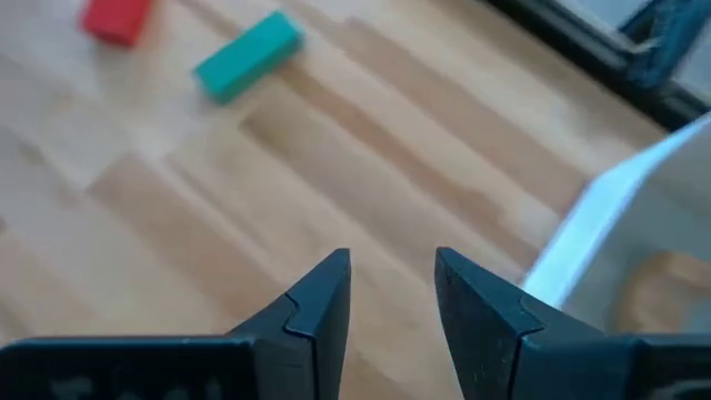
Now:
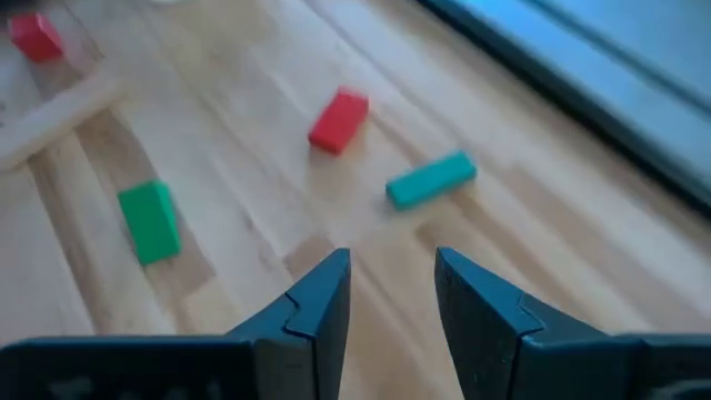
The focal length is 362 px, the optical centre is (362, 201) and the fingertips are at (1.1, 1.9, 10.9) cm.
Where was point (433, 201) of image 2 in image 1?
[257, 82]
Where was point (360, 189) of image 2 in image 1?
[165, 83]
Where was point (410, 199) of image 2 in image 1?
[228, 84]
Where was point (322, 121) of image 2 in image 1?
[95, 8]
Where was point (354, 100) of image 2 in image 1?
out of view
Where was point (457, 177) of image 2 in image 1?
[280, 45]
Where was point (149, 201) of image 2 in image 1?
out of view
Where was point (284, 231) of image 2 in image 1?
[84, 157]
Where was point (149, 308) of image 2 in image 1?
out of view
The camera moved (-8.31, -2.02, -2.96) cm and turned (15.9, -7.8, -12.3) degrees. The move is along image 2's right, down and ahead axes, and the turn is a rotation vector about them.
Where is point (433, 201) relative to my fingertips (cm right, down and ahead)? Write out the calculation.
Same point in image 1: (257, 82)
Lens distortion: small
With the camera's turn undone = (257, 82) rotated by (-15.9, 7.8, 12.3) degrees = (328, 175)
Shift in x = 328 - 433 = -105 px
Pixels from centre = 328 - 362 = -34 px
Depth = (focal length * move right - pixels from centre * move ahead) / shift = (362 * (-8.31) - (-34) * (-2.96)) / (-105) = (-3008.22 - 100.64) / (-105) = -3108.86 / (-105) = 29.6 cm
Right of the camera = (x - centre x) * depth / focal length = (433 - 362) * 29.6 / 362 = 5.8 cm
Down from the camera = (y - centre y) * depth / focal length = (201 - 201) * 29.6 / 362 = 0.0 cm
From the fingertips = (right, down, depth) - fingertips = (5.8, 0.0, 29.6) - (1.1, 1.9, 10.9) = (4.7, -1.9, 18.7) cm
Between the fingers? no
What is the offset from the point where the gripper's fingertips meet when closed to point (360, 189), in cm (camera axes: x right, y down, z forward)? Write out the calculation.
Same point in image 1: (165, 83)
Lens distortion: small
With the camera's turn undone = (165, 83) rotated by (-15.9, 7.8, 12.3) degrees = (250, 161)
Shift in x = 250 - 360 = -110 px
Pixels from centre = 250 - 362 = -112 px
Depth = (focal length * move right - pixels from centre * move ahead) / shift = (362 * (-8.31) - (-112) * (-2.96)) / (-110) = (-3008.22 - 331.52) / (-110) = -3339.74 / (-110) = 30.4 cm
Right of the camera = (x - centre x) * depth / focal length = (360 - 362) * 30.4 / 362 = -0.2 cm
Down from the camera = (y - centre y) * depth / focal length = (189 - 201) * 30.4 / 362 = -1.0 cm
From the fingertips = (right, down, depth) - fingertips = (-0.2, -1.0, 30.4) - (1.1, 1.9, 10.9) = (-1.3, -2.9, 19.5) cm
Between the fingers? no
